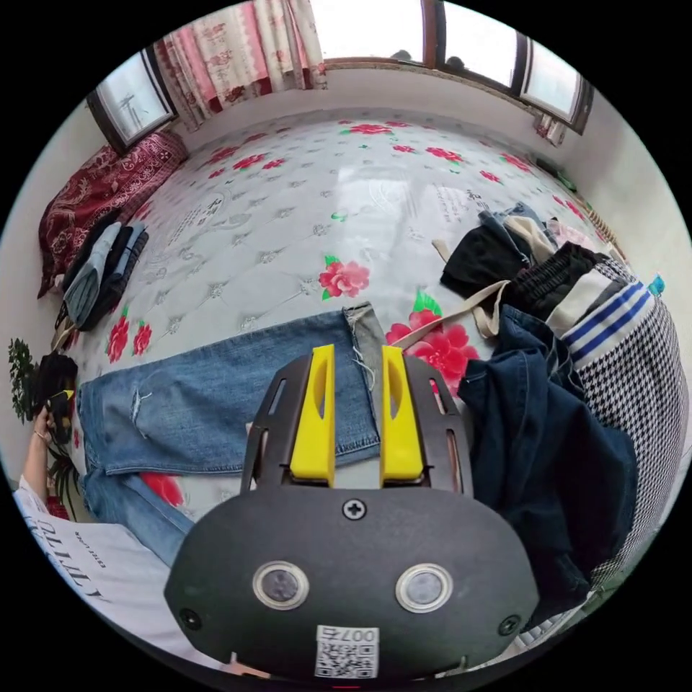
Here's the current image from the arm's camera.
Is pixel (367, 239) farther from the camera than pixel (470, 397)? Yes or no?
yes
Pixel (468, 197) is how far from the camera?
39.9 cm
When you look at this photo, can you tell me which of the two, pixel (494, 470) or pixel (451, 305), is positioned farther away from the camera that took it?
pixel (451, 305)
